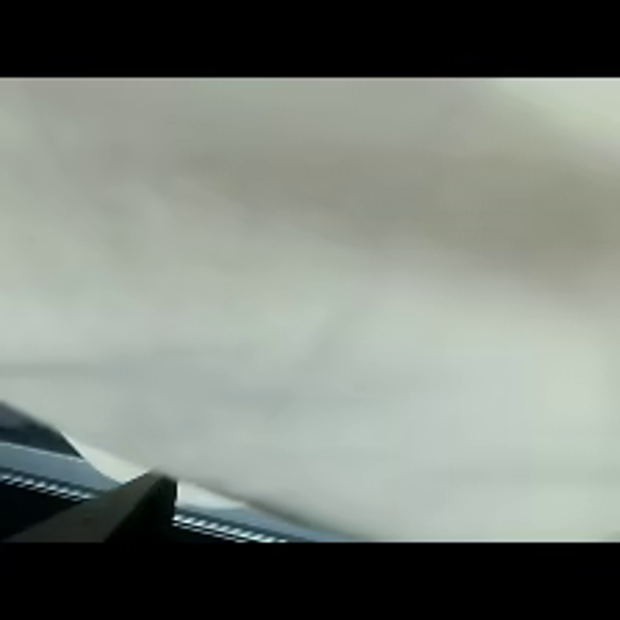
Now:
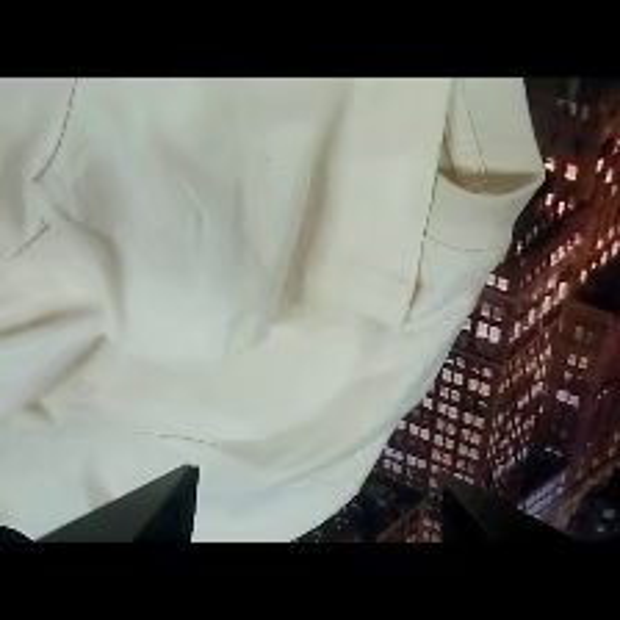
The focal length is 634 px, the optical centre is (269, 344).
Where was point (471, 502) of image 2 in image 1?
on the gripper
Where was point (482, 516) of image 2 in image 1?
on the gripper
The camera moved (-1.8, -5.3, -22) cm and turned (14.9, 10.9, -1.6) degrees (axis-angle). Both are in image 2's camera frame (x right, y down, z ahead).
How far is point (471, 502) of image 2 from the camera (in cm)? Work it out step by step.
Same point in image 1: it moves with the camera, so can't triangulate
Depth by eye ≈ 13.0 cm
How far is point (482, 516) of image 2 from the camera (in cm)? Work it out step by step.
Same point in image 1: it moves with the camera, so can't triangulate
Depth by eye ≈ 12.2 cm
